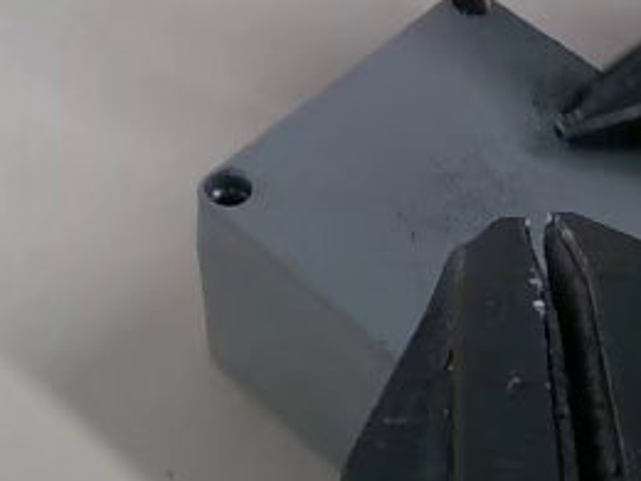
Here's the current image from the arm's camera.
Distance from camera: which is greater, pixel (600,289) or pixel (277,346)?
Pixel (277,346) is further away.
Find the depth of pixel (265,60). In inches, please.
Somewhere near 10 in.
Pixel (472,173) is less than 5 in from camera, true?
No.
